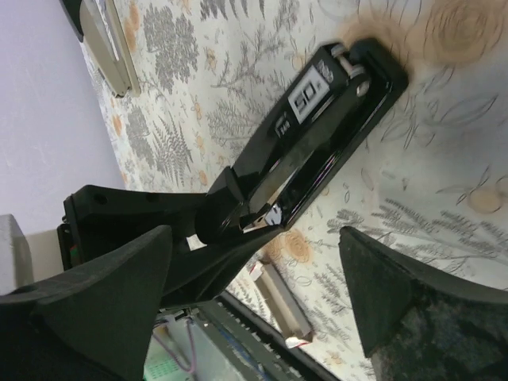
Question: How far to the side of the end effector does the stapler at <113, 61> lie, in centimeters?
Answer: 19.4 to the left

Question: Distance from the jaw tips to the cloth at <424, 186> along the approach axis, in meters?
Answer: 0.013

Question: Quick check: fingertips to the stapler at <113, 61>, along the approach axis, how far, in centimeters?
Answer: 32.3

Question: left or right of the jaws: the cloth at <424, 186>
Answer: right

